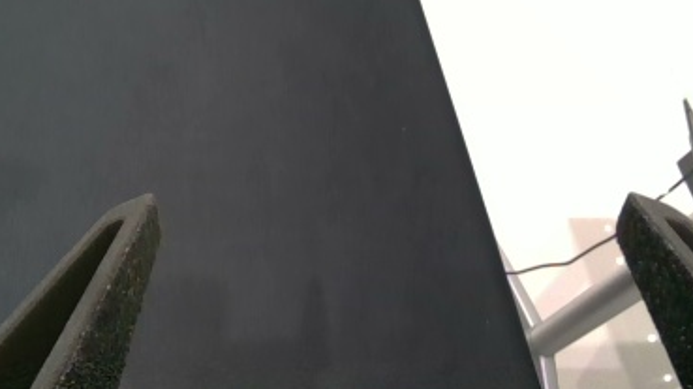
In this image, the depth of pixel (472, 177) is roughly 49.9 cm.
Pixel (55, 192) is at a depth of 39.8 cm.
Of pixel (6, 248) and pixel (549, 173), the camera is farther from pixel (549, 173).
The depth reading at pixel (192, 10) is 52.3 cm.
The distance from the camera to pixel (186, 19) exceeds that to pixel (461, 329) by 9.5 cm.
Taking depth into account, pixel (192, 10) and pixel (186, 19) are 1.4 cm apart.
